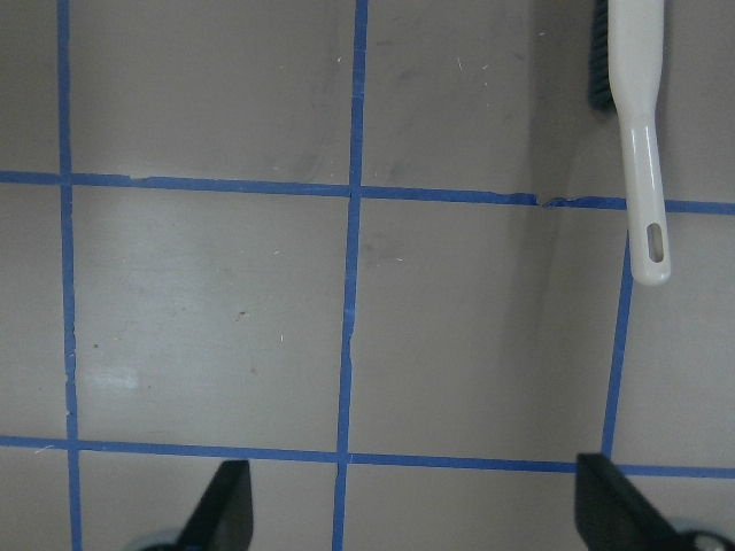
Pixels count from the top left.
To line the gripper up with the glossy cream brush handle @ (634, 20), it should move 17 cm to the right and 22 cm up.
Depth-wise, along the approach, the glossy cream brush handle @ (634, 20) lies in front of the fingers by 24 cm.
